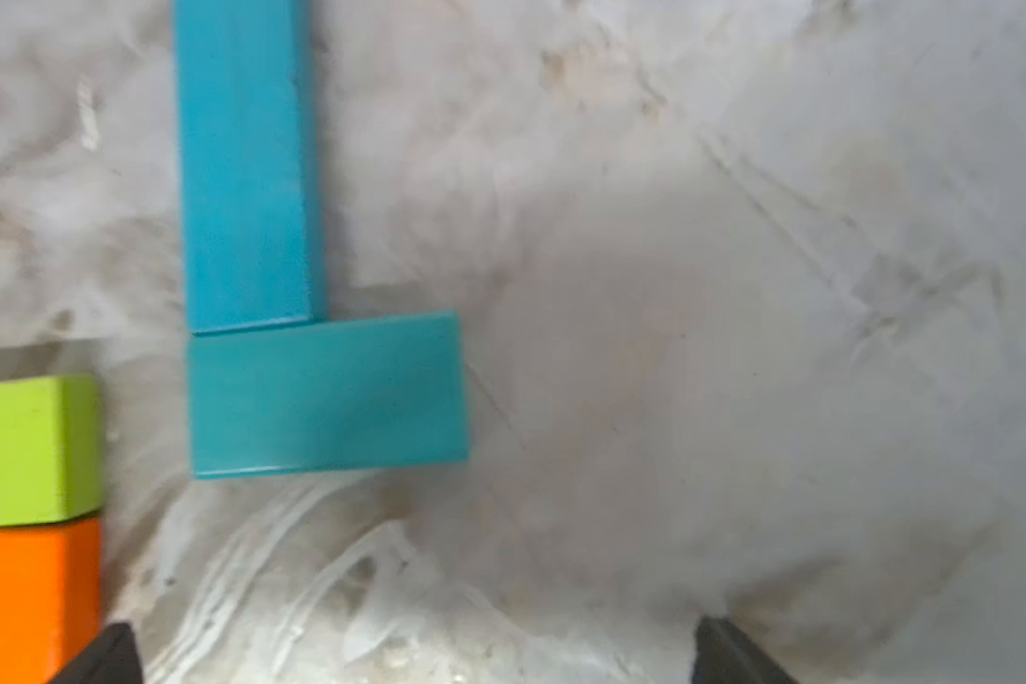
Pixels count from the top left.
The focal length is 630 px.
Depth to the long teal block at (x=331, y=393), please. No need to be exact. 13 cm
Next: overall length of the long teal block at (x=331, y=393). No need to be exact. 6 cm
